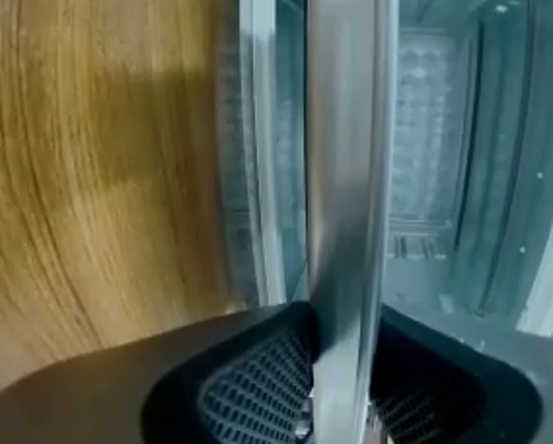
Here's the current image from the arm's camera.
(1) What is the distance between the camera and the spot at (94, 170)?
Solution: Approximately 113 millimetres.
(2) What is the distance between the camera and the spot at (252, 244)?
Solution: Approximately 208 millimetres.
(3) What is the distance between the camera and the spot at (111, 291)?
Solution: Approximately 131 millimetres.
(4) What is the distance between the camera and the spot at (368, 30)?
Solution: Approximately 52 millimetres.
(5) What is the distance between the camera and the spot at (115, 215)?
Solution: Approximately 128 millimetres.
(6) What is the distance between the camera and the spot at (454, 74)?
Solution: Approximately 314 millimetres.
